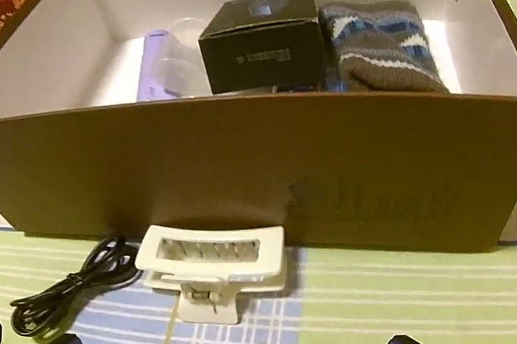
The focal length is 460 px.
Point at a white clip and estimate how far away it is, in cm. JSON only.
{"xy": [203, 265], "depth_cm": 25.8}
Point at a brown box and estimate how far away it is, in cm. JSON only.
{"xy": [42, 126], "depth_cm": 21.6}
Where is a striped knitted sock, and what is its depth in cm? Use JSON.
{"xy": [381, 40], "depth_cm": 30.1}
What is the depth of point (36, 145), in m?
0.232
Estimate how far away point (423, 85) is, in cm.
28.3
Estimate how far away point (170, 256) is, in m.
0.271
